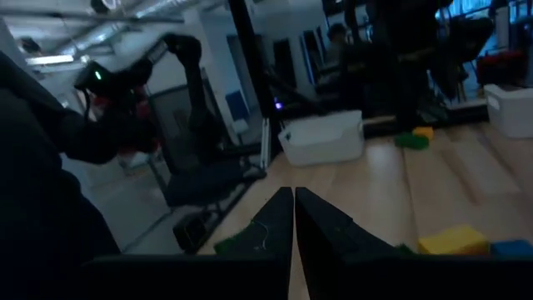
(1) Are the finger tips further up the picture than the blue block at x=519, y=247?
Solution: yes
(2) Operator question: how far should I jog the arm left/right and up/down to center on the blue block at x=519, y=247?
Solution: right: 227 millimetres, down: 120 millimetres
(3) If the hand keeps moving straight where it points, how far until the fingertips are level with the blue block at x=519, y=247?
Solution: 113 millimetres
